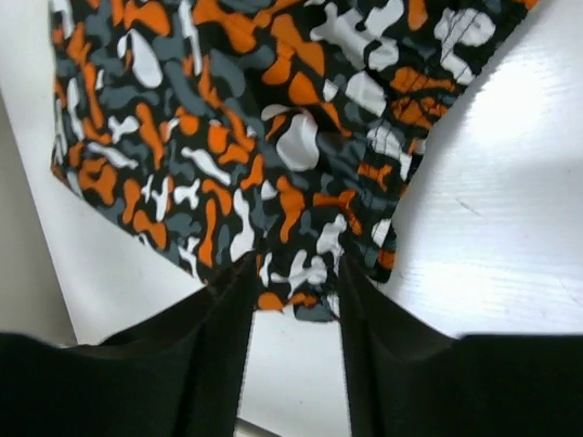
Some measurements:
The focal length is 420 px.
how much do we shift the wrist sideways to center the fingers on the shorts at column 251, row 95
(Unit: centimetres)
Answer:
Left 4.5 centimetres.
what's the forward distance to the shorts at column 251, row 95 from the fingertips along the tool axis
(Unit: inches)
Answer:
Approximately 7.9 inches.
